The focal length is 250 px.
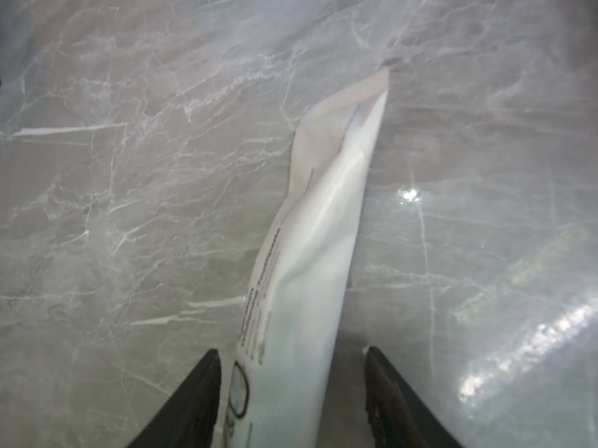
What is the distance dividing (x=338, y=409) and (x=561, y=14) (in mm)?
160

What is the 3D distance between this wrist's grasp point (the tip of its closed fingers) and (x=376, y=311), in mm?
36

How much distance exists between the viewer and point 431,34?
104 mm

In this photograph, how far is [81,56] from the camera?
0.179m

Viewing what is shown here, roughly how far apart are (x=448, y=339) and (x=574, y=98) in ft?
0.293

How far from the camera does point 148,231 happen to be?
0.140 meters

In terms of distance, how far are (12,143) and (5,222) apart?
6.0 centimetres

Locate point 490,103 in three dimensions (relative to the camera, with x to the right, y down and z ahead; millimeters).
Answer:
(72, -43, 95)

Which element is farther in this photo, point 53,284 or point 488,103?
point 53,284

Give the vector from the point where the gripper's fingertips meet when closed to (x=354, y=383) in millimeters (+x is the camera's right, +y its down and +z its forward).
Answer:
(23, 9, 3)

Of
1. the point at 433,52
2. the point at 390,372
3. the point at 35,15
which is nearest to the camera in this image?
the point at 390,372

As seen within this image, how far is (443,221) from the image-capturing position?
0.313ft

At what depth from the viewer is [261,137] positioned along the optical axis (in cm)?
12.4

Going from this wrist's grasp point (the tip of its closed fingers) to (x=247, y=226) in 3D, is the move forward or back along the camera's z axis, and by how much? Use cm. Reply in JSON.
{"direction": "forward", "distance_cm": 2.5}

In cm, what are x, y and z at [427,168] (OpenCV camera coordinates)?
(5.0, -2.0, 9.9)

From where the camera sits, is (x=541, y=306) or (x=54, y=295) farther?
(x=54, y=295)

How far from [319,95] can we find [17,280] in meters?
0.235

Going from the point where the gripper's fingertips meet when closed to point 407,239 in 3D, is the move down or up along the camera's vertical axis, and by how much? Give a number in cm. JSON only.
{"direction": "up", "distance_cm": 4.3}

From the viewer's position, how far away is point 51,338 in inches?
6.13

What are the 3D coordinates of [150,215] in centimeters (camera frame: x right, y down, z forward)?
(-8.5, -0.5, 14.1)

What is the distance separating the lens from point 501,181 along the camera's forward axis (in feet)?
0.299

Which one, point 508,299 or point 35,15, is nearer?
point 508,299

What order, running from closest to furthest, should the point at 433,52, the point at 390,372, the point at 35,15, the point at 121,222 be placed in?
1. the point at 390,372
2. the point at 433,52
3. the point at 121,222
4. the point at 35,15

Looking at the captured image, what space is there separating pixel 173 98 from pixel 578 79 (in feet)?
0.596

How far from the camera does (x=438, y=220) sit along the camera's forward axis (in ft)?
0.315

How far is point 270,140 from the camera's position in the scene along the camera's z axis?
0.401 ft

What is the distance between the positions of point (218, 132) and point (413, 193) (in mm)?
100
